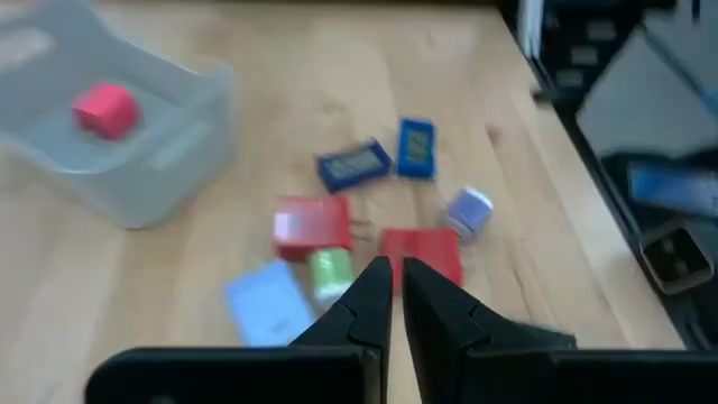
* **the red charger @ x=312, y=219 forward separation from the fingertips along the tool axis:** 16.1 cm
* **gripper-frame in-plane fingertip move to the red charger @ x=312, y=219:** 4.9 cm to the left; 5.0 cm down
